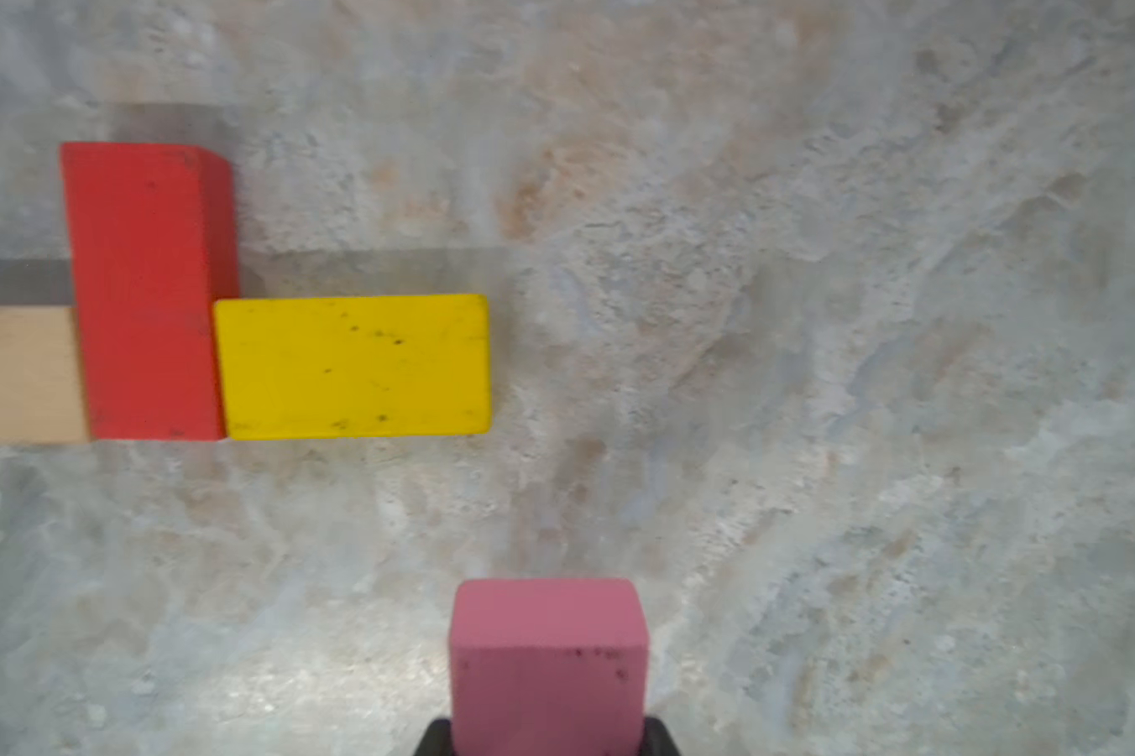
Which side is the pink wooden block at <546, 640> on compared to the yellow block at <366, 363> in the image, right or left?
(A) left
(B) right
(B)
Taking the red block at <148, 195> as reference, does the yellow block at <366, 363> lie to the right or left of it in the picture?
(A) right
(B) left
(A)
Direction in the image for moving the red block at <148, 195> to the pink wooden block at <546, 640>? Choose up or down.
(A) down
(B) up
(A)
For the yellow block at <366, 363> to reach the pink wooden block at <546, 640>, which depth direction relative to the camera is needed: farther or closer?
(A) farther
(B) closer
(B)
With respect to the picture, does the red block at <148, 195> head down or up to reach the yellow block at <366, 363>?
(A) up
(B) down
(B)
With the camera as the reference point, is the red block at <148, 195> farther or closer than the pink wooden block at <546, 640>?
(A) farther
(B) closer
(A)
